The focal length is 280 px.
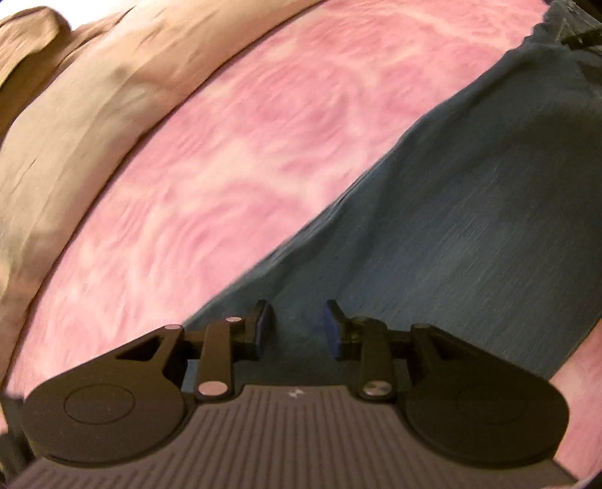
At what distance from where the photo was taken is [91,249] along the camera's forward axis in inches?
8.80

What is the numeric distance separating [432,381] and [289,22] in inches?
15.24

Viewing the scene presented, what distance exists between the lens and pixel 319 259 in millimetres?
162

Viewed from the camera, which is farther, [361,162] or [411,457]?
[361,162]

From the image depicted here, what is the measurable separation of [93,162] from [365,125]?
25.1 cm

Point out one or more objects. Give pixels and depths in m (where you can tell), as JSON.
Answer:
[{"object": "pink blanket", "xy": [245, 151], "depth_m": 0.214}, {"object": "jeans", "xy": [452, 226], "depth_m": 0.143}, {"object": "beige duvet", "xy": [75, 113]}]

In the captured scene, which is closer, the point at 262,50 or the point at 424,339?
the point at 424,339

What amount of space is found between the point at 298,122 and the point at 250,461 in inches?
8.72

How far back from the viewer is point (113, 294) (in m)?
0.203

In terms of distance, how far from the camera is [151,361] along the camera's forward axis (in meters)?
0.067

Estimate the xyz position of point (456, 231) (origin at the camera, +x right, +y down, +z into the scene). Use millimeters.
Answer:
(86, -9, 141)

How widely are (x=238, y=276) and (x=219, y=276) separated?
15 millimetres

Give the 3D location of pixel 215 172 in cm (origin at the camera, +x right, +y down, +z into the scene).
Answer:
(-6.9, -6.1, 21.4)

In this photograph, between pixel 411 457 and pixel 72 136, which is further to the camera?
pixel 72 136

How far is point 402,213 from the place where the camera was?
15.5 centimetres

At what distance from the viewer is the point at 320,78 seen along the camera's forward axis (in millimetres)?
224

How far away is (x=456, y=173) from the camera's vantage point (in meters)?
0.150

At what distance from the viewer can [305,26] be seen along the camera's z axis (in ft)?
0.859
